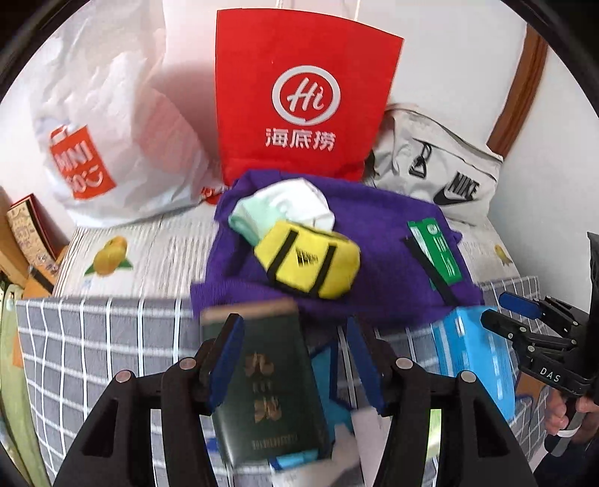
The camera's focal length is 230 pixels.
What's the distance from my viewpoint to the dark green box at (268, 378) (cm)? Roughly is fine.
14 cm
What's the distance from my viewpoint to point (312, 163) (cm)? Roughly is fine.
32 cm
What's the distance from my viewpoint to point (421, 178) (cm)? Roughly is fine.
33 cm
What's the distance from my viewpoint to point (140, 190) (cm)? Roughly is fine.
22 cm
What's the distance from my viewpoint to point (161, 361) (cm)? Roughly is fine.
18 cm
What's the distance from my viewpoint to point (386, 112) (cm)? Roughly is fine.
31 cm
